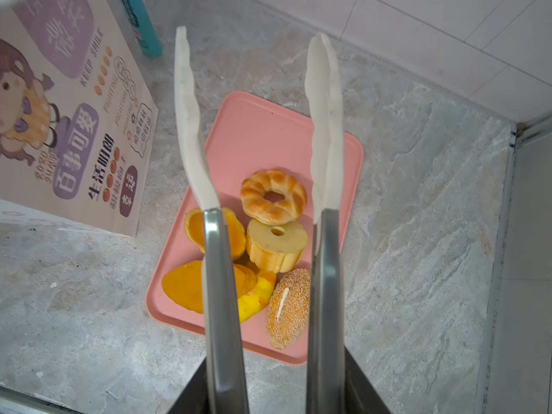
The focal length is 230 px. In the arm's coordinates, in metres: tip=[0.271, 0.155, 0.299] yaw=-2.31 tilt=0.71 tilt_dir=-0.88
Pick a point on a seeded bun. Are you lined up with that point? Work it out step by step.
Seeded bun: pixel (286, 322)
Going straight down, the gripper lands at: (254, 304)
Gap right in the picture: about 0.043 m
Gap up in the picture: about -0.023 m
Picture right, in the arm's axes = (cos(yaw), sin(yaw)) = (cos(-2.31), sin(-2.31)) = (-0.674, -0.739)
Picture up, in the arm's axes = (-sin(yaw), cos(yaw)) = (0.739, -0.674)
Move = gap right * picture right + gap up * picture up = 0.043 * (-0.674, -0.739) + (-0.023) * (0.739, -0.674) = (-0.046, -0.016) m
Goal = tip + move = (0.271, 0.155) + (-0.046, -0.016) = (0.225, 0.139) m
Length of the move = sqrt((-0.046)^2 + (-0.016)^2) = 0.049 m
Lined up (within 0.02 m)? 0.049 >= 0.02, so no
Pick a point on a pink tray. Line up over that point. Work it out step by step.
Pink tray: pixel (260, 137)
Going straight down, the gripper lands at: (254, 304)
Gap right in the picture: about 0.007 m
Gap up in the picture: about 0.264 m
Picture right, in the arm's axes = (cos(yaw), sin(yaw)) = (cos(-2.31), sin(-2.31)) = (-0.674, -0.739)
Picture up, in the arm's axes = (-sin(yaw), cos(yaw)) = (0.739, -0.674)
Move = gap right * picture right + gap up * picture up = 0.007 * (-0.674, -0.739) + 0.264 * (0.739, -0.674) = (0.190, -0.183) m
Goal = tip + move = (0.271, 0.155) + (0.190, -0.183) = (0.461, -0.028) m
Length of the move = sqrt(0.190^2 + (-0.183)^2) = 0.264 m
Lined up before moving (within 0.02 m)? 0.264 >= 0.02, so no
